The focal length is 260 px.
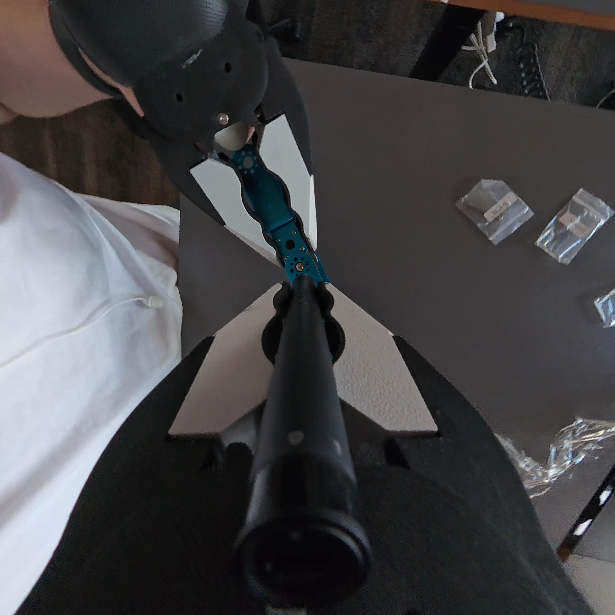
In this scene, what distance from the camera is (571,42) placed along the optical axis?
100.0cm

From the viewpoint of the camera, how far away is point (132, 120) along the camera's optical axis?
77.7 cm

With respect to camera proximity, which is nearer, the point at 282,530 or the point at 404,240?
the point at 282,530

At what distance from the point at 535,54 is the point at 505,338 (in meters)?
0.916

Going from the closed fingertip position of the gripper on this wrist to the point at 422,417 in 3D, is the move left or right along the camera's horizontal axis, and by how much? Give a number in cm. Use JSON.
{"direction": "right", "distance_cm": 3.2}

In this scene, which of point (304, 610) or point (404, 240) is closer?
point (304, 610)

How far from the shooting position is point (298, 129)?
0.539ft

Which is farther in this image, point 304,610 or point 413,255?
point 413,255

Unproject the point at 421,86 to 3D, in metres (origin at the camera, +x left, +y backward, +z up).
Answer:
(-0.104, -0.235, 0.201)

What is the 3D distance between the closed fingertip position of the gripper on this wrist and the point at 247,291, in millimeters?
169

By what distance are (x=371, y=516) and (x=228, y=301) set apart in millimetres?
290

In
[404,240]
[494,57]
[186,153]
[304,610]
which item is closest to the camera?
[304,610]

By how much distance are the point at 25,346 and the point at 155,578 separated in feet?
0.728

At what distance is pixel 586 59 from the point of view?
1.009 metres

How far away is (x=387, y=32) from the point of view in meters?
1.020

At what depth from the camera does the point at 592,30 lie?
984 mm

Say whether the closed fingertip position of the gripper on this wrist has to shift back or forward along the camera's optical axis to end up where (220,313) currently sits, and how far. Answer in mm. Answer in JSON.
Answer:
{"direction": "forward", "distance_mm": 165}

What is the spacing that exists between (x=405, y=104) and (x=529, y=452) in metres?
0.434

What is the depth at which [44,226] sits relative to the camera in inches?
7.94

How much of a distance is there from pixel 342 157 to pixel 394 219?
81 millimetres

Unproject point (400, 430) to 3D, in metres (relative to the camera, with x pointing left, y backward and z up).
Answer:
(-0.023, -0.064, -0.031)

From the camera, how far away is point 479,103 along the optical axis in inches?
9.23

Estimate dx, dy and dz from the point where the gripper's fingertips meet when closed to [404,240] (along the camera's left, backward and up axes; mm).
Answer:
(-105, -121, 58)

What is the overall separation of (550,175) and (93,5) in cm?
34.1

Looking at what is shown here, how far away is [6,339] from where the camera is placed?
0.563ft

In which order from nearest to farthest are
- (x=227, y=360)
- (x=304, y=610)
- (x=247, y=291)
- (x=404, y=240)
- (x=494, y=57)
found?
1. (x=304, y=610)
2. (x=227, y=360)
3. (x=404, y=240)
4. (x=247, y=291)
5. (x=494, y=57)

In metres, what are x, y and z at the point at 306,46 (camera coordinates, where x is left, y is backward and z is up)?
(0.003, -1.046, 1.058)
